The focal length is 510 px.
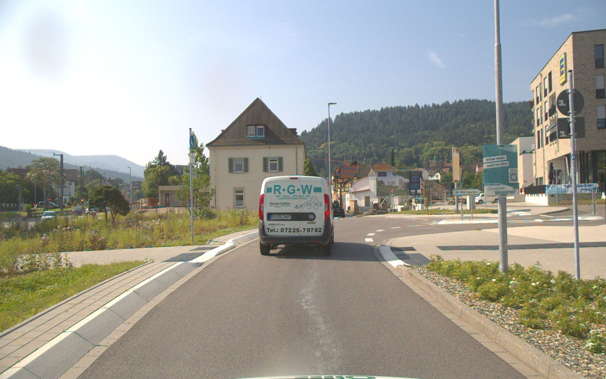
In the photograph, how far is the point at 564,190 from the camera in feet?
173

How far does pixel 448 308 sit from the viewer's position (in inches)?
259

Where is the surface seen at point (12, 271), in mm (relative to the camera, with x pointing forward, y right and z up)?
(9542, -5536, -1522)

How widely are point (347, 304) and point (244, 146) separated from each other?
5618cm

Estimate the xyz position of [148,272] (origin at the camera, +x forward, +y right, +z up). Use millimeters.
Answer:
(8684, -2710, -1391)

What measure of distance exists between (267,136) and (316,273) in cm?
5417

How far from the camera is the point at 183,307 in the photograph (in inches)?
265

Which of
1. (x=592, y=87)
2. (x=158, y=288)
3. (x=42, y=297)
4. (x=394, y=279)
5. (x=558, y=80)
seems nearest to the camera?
(x=42, y=297)

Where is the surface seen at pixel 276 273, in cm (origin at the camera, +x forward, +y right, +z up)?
(941, -58, -154)

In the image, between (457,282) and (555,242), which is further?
(555,242)

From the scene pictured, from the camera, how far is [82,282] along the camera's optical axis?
813 cm

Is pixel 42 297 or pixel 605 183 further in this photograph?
pixel 605 183

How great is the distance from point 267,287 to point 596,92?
57.0 metres

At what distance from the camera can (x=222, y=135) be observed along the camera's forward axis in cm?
6305

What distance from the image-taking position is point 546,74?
6748cm

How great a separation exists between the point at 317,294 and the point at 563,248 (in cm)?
760

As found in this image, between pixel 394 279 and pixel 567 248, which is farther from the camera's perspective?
pixel 567 248

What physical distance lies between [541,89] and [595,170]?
18.4 m

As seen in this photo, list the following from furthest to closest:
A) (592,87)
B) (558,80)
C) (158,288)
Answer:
(558,80) > (592,87) > (158,288)

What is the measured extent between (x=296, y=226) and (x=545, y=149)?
6641cm

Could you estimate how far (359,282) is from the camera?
8.48m

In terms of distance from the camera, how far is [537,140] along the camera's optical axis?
74891mm

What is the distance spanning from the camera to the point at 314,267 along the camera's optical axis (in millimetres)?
10199
